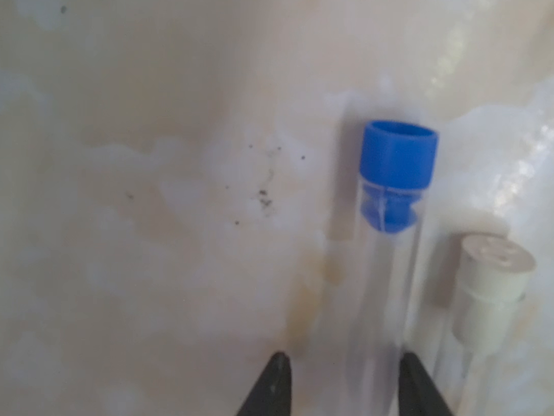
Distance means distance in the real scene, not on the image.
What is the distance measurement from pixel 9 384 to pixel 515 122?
17.7 cm

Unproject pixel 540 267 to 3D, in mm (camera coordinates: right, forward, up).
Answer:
(65, 75, -14)

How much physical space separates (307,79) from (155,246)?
60mm

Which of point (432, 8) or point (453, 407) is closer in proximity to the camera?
point (432, 8)

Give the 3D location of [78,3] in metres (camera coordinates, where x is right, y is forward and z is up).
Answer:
(-0.044, 0.084, 0.044)

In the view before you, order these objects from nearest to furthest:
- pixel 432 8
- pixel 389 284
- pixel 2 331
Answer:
pixel 432 8, pixel 389 284, pixel 2 331

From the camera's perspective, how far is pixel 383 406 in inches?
4.09

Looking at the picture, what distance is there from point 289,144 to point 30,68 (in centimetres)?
6.5

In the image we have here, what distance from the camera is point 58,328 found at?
0.415 feet

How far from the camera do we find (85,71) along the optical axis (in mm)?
90

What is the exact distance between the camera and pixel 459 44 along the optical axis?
6.3cm

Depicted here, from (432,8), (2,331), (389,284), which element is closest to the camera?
(432,8)

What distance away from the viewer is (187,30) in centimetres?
7.9

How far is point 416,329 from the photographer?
91mm

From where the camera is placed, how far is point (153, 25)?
3.17 inches

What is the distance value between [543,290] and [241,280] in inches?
3.11

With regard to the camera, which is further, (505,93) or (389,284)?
(389,284)

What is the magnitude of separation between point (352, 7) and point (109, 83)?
0.196 ft

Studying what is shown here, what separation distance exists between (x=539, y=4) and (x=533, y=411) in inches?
3.94

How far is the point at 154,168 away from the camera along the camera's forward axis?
0.095 metres

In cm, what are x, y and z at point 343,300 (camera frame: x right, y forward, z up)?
(1.9, 9.4, -2.3)

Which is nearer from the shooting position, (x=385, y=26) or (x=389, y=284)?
(x=385, y=26)

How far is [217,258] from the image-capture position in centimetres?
10.0
